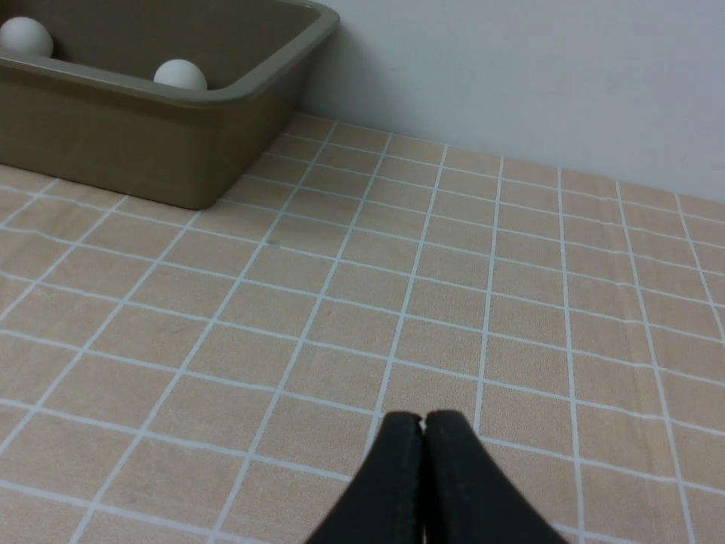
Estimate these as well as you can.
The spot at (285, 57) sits 17 inches from the camera.
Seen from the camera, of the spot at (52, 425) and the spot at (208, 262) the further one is the spot at (208, 262).
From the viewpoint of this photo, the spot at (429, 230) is 18 inches away.
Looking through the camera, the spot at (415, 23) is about 21 inches away.
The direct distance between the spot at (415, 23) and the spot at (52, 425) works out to 16 inches.
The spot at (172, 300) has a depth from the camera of 15 inches.
